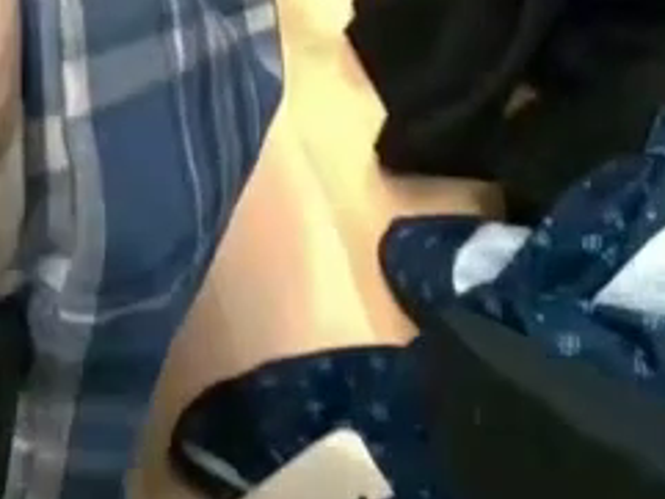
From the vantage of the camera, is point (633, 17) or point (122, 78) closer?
point (122, 78)

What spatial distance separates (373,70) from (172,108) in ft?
0.728

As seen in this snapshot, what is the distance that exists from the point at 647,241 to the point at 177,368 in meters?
0.127

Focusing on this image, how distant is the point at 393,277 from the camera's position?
0.281 metres

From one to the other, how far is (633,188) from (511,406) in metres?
0.151

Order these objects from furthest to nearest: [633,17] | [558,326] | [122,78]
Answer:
[633,17] > [558,326] > [122,78]

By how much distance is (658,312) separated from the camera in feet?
0.679

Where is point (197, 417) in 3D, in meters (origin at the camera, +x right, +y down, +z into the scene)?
(-0.036, 0.044, 0.237)

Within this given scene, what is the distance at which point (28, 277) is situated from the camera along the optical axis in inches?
3.97

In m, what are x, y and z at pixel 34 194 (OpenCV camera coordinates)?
(-0.033, -0.006, 0.096)

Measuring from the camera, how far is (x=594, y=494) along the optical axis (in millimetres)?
78

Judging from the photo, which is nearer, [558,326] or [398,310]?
[558,326]

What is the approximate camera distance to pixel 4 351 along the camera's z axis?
0.296ft

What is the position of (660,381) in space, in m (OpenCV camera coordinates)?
(0.061, 0.025, 0.192)

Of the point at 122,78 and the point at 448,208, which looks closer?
the point at 122,78

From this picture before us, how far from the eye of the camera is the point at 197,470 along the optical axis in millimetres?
239

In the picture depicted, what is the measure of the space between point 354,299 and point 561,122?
79 mm

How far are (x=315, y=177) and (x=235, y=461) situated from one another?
0.104 m

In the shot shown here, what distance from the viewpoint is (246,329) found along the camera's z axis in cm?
27.0

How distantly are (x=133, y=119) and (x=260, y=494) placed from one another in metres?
0.137

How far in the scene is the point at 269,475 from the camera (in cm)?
21.8

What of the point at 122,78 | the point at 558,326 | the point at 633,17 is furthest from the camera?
the point at 633,17

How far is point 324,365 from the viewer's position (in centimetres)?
22.0
